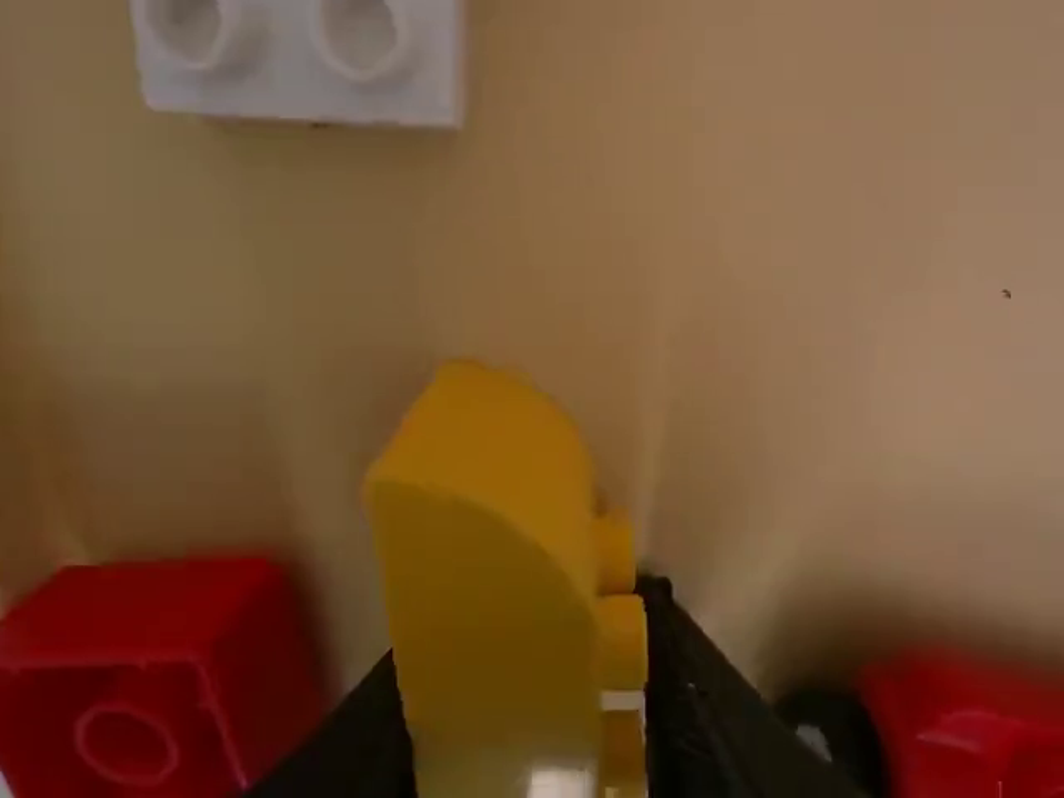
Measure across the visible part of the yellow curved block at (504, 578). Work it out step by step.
True size ~ 2.2 cm
Edge pixels: (385, 586), (597, 573)
Size in the image = sqrt((597 - 385)**2 + (586 - 573)**2) = 212 px
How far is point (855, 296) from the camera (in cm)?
7.8
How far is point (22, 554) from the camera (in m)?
0.091
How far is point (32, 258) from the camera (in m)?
0.082
